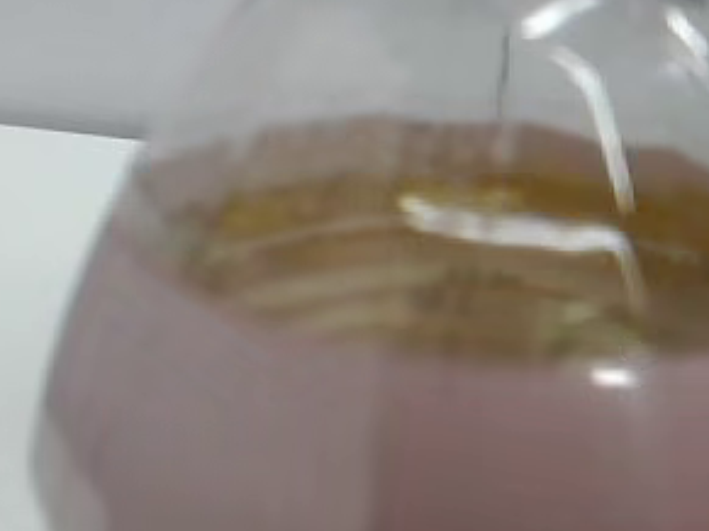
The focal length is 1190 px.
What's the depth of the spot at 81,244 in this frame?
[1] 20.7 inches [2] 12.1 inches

1

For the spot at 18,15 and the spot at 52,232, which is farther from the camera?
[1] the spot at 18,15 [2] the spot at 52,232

1

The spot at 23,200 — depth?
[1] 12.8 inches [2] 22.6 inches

2

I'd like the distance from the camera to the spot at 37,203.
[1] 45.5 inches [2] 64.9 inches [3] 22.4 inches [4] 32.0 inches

3

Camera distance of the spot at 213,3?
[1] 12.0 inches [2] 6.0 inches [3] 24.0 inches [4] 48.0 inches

3

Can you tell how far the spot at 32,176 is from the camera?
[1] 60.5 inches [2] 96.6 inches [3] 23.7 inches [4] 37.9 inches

3

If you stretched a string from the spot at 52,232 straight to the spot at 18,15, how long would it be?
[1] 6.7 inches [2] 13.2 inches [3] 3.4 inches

1

